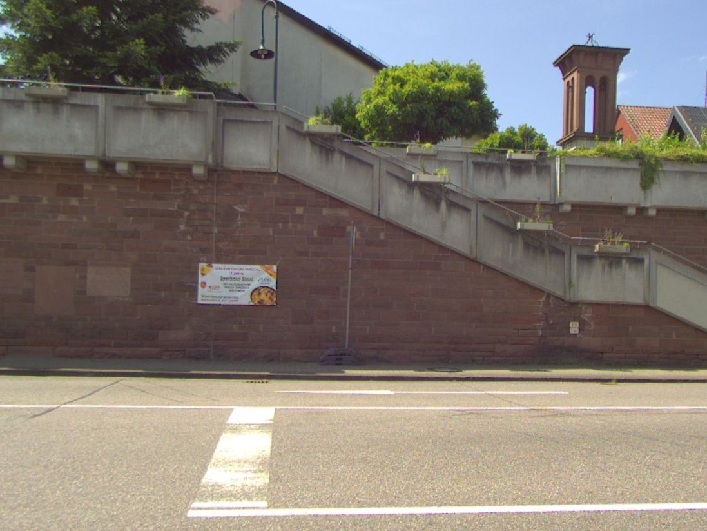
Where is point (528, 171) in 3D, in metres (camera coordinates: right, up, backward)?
(4.85, 2.50, -17.60)

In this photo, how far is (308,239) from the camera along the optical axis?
14.4 m

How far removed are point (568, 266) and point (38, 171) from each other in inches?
470

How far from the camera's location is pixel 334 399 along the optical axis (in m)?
8.84

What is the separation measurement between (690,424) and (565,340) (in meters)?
7.83

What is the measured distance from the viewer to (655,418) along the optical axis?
744 centimetres

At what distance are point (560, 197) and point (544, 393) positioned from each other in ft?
29.0

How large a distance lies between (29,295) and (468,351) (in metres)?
9.67

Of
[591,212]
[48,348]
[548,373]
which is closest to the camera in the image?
[548,373]

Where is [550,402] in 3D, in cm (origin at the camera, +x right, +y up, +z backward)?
(274, -182, -868)

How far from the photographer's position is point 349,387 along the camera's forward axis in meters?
10.3

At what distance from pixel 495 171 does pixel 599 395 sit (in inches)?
355

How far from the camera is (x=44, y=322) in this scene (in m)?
13.6

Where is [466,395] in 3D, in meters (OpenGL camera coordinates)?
(1.71, -1.89, -9.53)

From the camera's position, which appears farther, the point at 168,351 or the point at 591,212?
the point at 591,212

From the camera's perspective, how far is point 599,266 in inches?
586

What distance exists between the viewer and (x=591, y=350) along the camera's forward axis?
49.0ft

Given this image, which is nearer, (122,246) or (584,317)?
(122,246)

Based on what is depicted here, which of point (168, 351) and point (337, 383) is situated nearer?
point (337, 383)

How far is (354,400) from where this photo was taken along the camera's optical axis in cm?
855

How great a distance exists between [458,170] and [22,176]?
10.6m

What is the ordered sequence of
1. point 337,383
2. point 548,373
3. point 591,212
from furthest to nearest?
point 591,212, point 548,373, point 337,383

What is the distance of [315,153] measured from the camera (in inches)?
560
